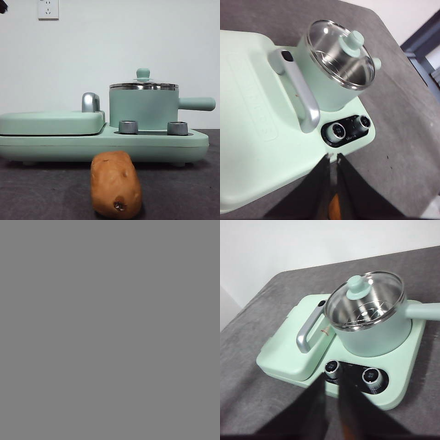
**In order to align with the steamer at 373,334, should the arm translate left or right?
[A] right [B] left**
A

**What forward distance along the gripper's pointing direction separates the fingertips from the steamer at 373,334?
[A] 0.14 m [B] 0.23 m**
B

